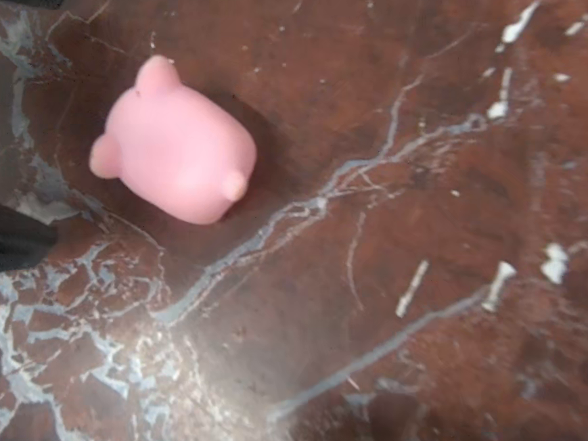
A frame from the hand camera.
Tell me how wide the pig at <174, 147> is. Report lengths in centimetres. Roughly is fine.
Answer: about 3 centimetres
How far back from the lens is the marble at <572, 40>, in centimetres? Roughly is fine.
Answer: about 13 centimetres
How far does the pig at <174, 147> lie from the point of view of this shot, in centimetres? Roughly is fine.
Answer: about 12 centimetres
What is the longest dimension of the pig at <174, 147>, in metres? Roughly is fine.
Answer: about 0.04 metres
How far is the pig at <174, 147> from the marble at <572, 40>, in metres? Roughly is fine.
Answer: about 0.11 metres
